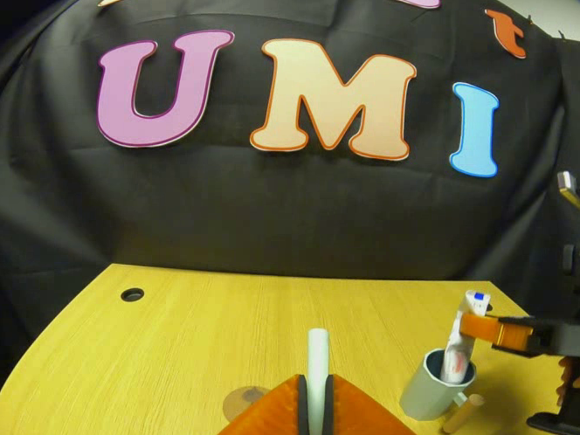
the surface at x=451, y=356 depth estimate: 24.4 cm
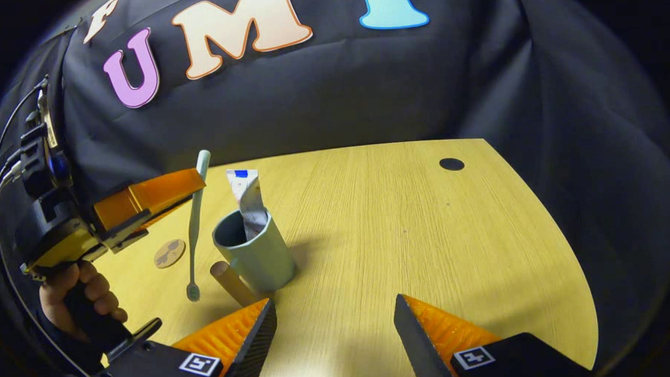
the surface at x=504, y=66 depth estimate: 43.4 cm
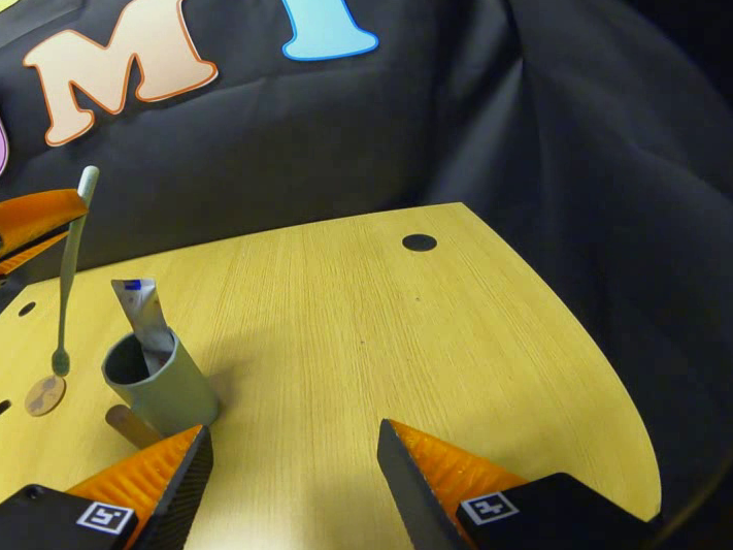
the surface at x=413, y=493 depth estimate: 9.4 cm
